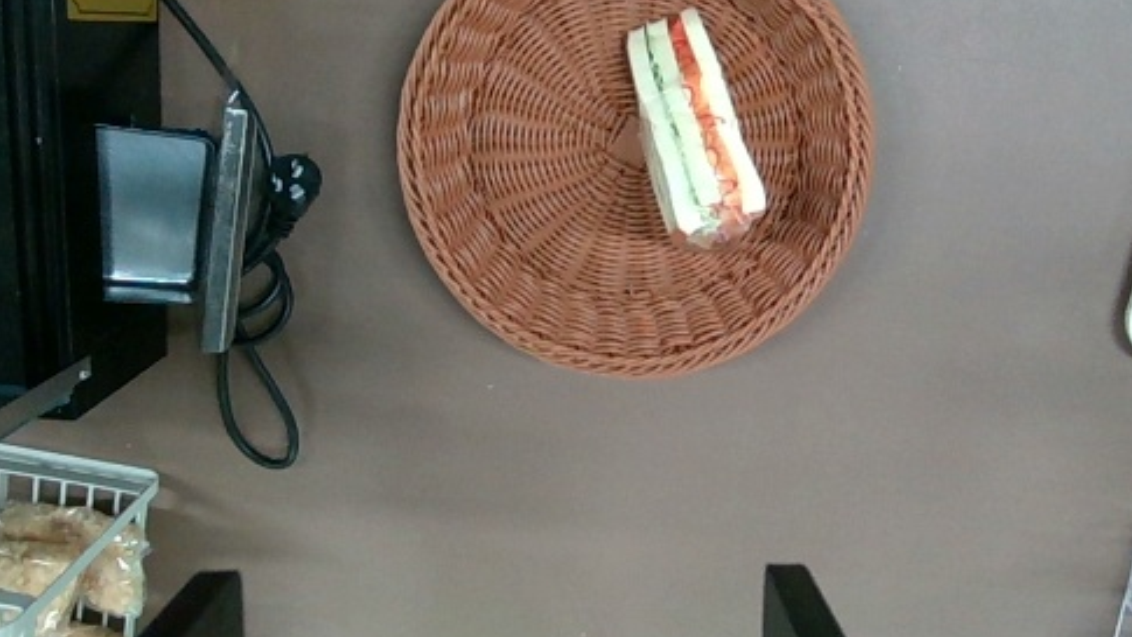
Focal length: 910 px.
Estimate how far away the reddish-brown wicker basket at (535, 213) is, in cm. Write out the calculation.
Actual span ≈ 29.0 cm
Edge pixels: (400, 142), (871, 142)
Span in the image = 871 - 400 = 471 px
Depth = focal length * actual span / span in the image = 910 * 29.0 / 471 = 56.0 cm
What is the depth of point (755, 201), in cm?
49.5
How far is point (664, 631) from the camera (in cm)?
68.9
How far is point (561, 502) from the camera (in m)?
0.666
